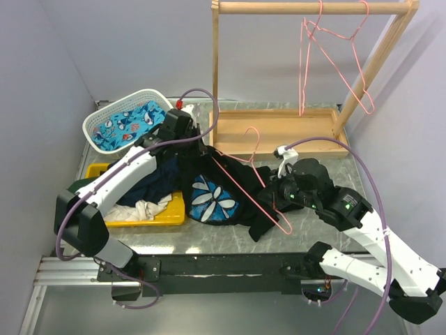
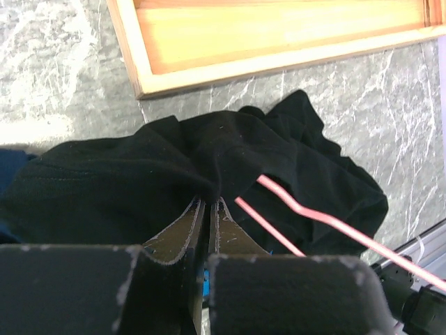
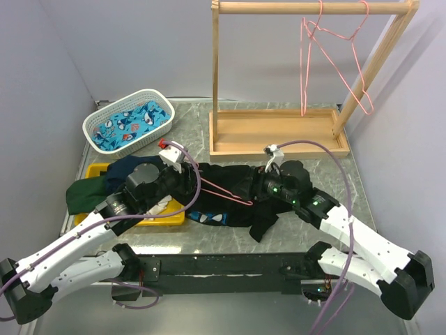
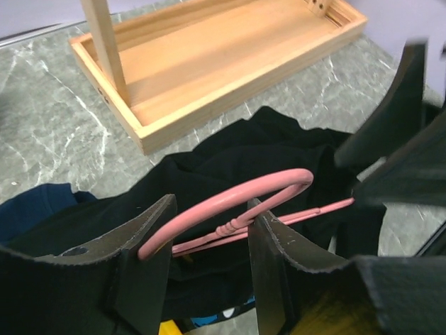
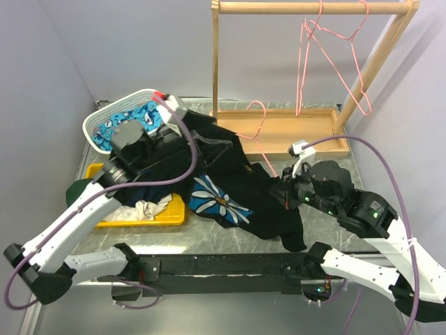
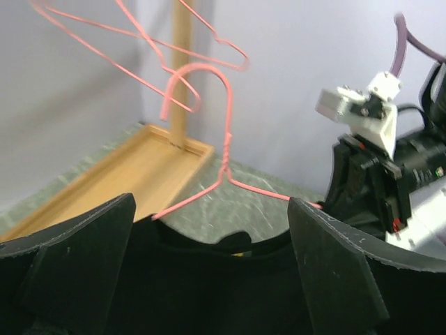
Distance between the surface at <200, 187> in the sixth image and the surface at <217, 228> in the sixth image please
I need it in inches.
5.7 inches
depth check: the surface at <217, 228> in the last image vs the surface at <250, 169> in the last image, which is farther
the surface at <250, 169> in the last image
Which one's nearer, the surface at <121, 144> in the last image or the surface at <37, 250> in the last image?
the surface at <37, 250> in the last image
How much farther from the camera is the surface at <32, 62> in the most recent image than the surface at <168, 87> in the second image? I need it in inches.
11.7 inches
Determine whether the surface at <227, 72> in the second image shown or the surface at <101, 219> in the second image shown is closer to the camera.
the surface at <101, 219> in the second image shown
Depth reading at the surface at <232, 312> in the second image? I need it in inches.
1.2 inches
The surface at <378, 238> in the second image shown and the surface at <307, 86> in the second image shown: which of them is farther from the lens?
the surface at <378, 238> in the second image shown
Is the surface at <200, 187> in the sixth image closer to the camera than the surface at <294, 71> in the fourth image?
no
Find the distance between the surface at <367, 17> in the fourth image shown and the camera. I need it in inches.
26.3 inches
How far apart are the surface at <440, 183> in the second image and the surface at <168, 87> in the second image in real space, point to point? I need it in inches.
24.6 inches
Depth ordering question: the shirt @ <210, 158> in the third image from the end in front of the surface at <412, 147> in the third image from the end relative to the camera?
no
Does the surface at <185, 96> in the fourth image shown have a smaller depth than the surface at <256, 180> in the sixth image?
yes
